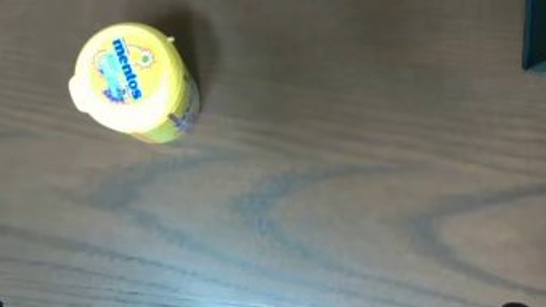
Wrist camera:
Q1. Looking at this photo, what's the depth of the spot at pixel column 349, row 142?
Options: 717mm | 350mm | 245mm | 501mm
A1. 350mm

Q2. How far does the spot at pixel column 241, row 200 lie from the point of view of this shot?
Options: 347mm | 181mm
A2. 347mm

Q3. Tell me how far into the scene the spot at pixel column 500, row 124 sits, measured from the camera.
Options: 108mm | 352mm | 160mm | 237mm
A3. 352mm

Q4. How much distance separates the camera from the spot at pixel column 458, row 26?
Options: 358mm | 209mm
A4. 358mm

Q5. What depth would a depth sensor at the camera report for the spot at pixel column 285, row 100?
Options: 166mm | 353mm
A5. 353mm

